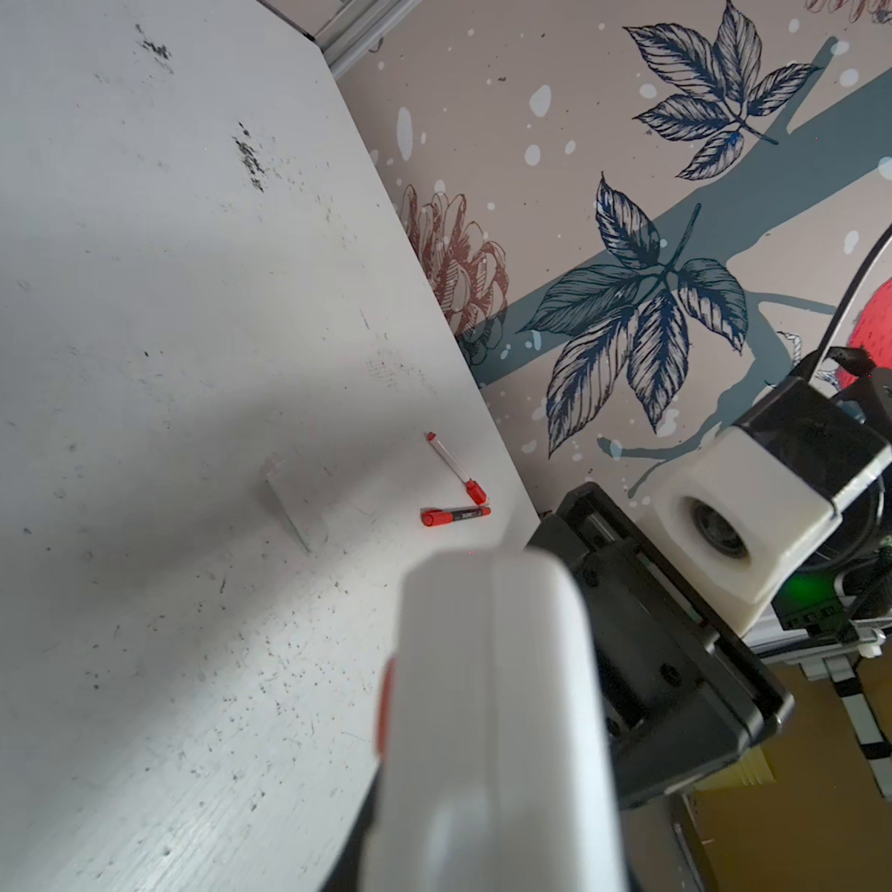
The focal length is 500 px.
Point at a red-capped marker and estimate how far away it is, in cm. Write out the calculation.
Position in the image: (471, 485)
Opposite edges: (430, 431), (484, 504)
Size in the image = sqrt((484 - 430)^2 + (504 - 431)^2) = 91 px
Real size ≈ 10.4 cm
Depth = focal length * real size / size in the image = 500 * 10.4 / 91 = 57.1 cm
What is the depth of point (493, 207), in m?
0.722
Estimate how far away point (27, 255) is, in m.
0.249
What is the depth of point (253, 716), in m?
0.263
